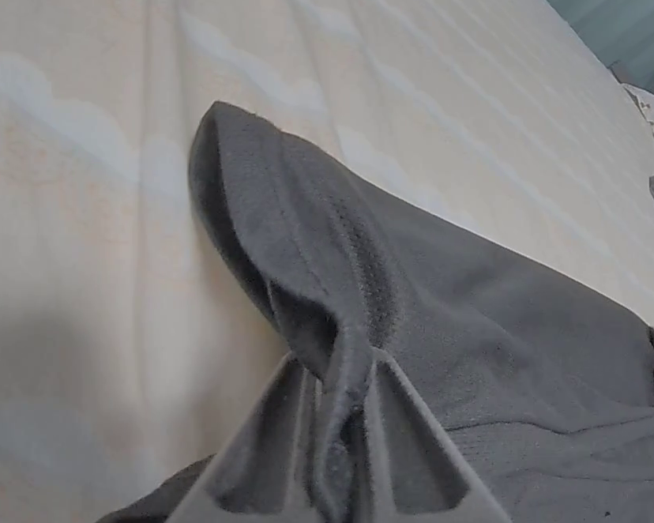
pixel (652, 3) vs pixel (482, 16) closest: pixel (482, 16)
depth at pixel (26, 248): 9 cm
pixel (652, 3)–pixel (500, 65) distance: 159 cm
